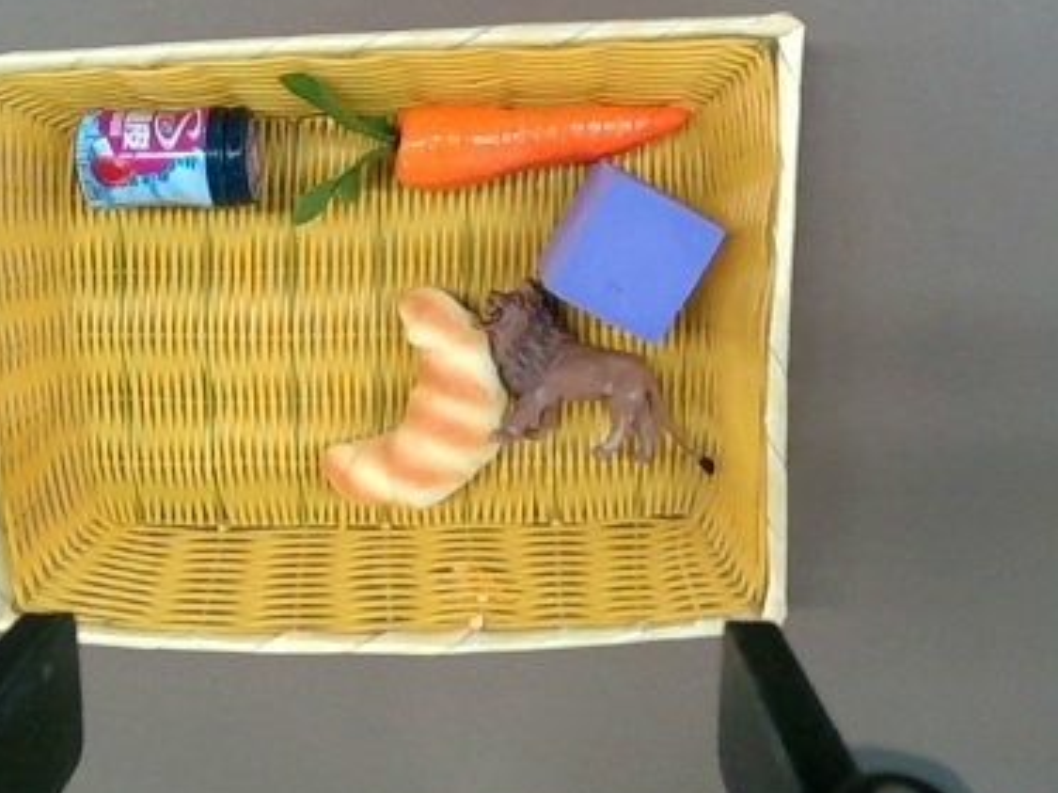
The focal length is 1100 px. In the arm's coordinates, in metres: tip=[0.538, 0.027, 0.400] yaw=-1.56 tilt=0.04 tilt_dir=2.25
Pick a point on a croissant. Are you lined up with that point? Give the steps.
Croissant: at (410, 467)
Going straight down, the gripper lands at: (480, 253)
Error right in the image ≈ -0.035 m
Error up in the image ≈ -0.102 m
Image right, in the arm's axes = (cos(yaw), sin(yaw)) = (cos(-1.56), sin(-1.56)) = (0.011, -1.000)
Image up, in the arm's axes = (-sin(yaw), cos(yaw)) = (1.000, 0.011)
Move = error right × image right + error up × image up = -0.035 × (0.011, -1.000) + (-0.102) × (1.000, 0.011) = (-0.102, 0.034) m
Target = tip + move = (0.538, 0.027) + (-0.102, 0.034) = (0.436, 0.061) m
Distance to move = √((-0.102)² + 0.034²) = 0.108 m
Lined up (within 0.02 m)? 0.108 ≥ 0.02, so no
